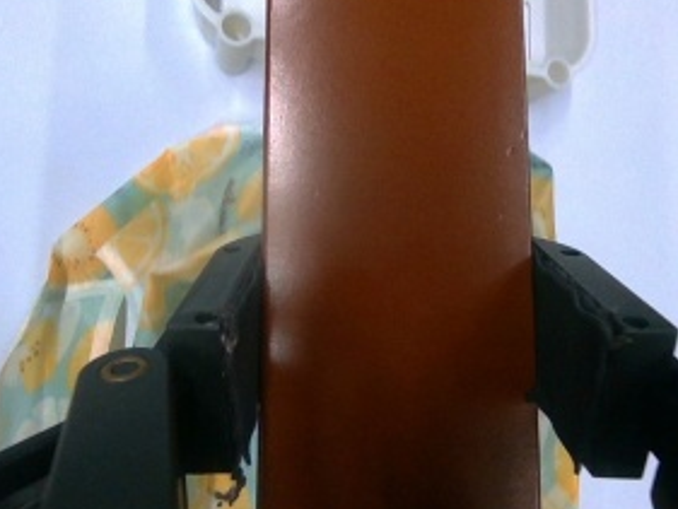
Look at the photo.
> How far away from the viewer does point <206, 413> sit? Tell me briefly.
Estimated at 7.0 centimeters.
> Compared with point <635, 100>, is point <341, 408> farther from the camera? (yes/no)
no
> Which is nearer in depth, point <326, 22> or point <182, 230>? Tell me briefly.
Going with point <326, 22>.
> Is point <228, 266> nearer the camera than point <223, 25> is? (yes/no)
yes
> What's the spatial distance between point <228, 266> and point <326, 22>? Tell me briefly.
Straight line: 4.4 centimeters.
